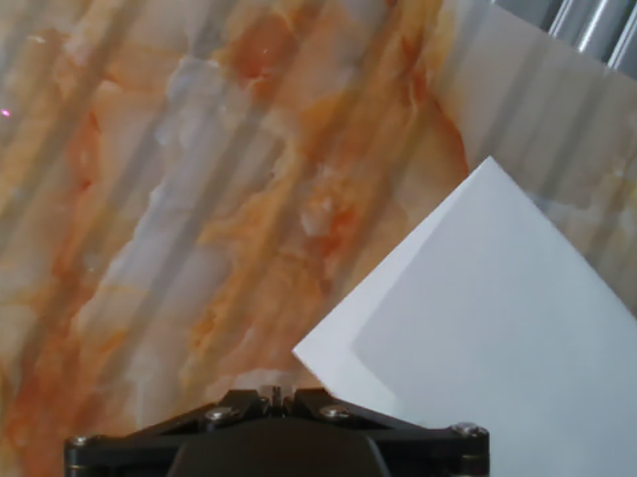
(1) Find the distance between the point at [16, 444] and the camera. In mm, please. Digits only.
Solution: 286
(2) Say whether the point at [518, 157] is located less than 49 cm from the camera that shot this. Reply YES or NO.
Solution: YES
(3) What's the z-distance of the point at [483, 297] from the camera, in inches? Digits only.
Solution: 12.8
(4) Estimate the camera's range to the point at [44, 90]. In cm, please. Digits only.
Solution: 29.0
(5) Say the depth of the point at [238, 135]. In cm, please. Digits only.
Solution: 30.6
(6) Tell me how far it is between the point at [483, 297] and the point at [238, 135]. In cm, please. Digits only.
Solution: 15.5
